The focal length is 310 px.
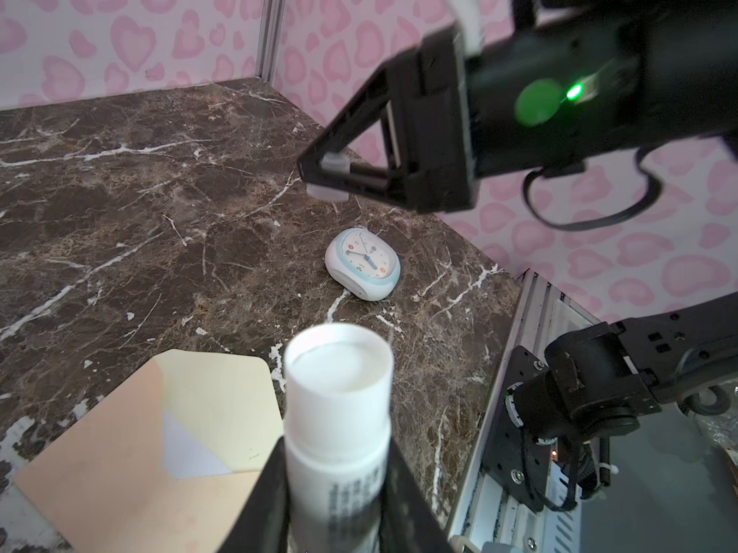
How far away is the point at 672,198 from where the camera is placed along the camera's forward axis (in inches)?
20.56

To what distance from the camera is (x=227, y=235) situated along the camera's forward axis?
389mm

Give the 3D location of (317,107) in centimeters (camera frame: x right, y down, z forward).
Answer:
(-12.6, -37.2, 71.9)

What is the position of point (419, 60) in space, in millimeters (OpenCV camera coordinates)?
(19, -80, 126)

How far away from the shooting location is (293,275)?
398 mm

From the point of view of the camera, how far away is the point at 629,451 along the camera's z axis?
0.463 metres

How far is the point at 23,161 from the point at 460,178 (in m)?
0.499

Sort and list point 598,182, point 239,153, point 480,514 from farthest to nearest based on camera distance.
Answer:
point 598,182 → point 239,153 → point 480,514

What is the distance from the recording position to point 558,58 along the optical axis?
12.7cm

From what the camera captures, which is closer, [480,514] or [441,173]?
[441,173]

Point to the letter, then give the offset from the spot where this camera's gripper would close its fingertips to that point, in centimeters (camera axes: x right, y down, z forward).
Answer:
(185, 455), offset (-14.0, 8.8, 14.6)

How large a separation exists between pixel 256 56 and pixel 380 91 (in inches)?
28.15

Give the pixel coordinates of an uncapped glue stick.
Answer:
[339,383]

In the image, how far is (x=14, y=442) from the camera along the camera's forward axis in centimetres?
20.0

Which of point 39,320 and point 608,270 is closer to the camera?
point 39,320

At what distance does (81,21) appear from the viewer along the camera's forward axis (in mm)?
398

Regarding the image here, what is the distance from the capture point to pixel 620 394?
11.82 inches

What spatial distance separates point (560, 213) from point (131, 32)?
779 millimetres

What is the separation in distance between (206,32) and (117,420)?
0.646 metres
